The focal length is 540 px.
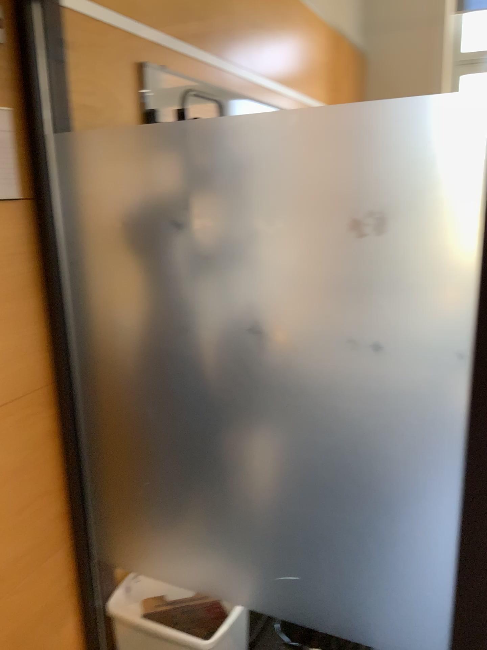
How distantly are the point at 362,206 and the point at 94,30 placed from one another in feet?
3.47

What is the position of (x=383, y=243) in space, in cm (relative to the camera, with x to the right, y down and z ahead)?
(28, -15, 110)

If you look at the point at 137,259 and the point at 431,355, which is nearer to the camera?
the point at 431,355

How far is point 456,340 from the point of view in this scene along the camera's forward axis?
106 centimetres

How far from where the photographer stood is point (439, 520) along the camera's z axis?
115 cm

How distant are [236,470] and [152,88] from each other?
1157mm

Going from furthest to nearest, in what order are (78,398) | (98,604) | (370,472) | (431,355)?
(98,604)
(78,398)
(370,472)
(431,355)

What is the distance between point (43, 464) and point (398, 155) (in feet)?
3.88

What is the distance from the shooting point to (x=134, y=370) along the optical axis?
1.47 m

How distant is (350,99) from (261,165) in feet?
9.88

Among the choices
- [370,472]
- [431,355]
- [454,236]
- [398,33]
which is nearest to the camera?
[454,236]

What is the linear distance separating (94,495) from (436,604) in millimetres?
988

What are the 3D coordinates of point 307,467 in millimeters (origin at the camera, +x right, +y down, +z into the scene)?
(154, 357, 1301)

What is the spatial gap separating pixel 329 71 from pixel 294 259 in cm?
244

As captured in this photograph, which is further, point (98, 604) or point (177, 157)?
point (98, 604)

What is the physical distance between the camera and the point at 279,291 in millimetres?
1205

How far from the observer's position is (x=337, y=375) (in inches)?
46.9

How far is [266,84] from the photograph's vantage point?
8.60 ft

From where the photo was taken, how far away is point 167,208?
130 cm

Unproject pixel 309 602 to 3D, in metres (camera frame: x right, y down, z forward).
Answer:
(0.16, 0.70, 1.34)

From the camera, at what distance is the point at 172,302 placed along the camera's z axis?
1.38 meters

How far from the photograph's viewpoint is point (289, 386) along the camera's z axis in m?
1.25

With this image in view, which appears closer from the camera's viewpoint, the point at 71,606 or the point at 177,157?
the point at 177,157
